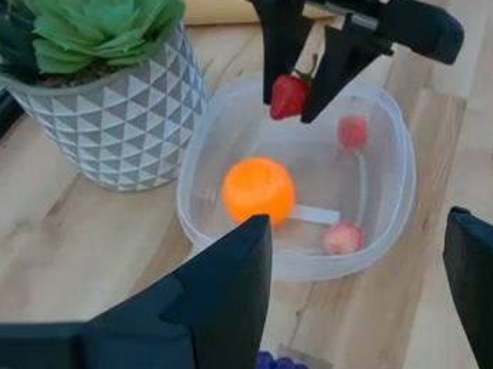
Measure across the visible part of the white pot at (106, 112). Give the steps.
Actual size ~ 11.7 cm
Opposite edges: (49, 136), (204, 96)
Size in pixels = sqrt((204 - 49)**2 + (136 - 96)**2) = 160 px
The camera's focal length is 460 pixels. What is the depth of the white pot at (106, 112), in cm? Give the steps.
Distance = focal length * actual size / size in pixels = 460 * 11.7 / 160 = 33.6 cm
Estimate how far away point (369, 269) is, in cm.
34.8
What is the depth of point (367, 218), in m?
0.369
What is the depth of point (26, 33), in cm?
28.8
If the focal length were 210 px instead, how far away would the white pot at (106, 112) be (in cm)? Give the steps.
Distance = focal length * actual size / size in pixels = 210 * 11.7 / 160 = 15.4 cm
